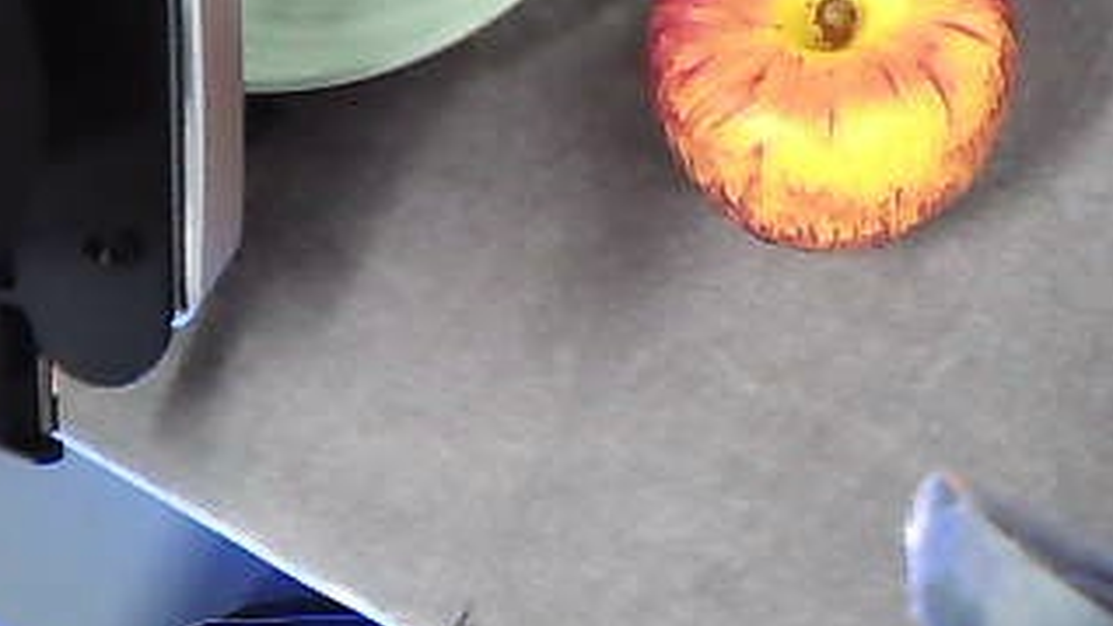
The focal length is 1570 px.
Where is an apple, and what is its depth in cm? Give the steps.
Position in the image: (831, 57)
Edges: (649, 55), (1016, 55)
Size in the image = 1016 - 649 = 367 px
Real size ~ 6.5 cm
Depth = focal length * real size / size in the image = 1570 * 6.5 / 367 = 27.8 cm
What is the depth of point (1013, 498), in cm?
31.2
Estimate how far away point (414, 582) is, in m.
0.351
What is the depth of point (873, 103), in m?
0.282
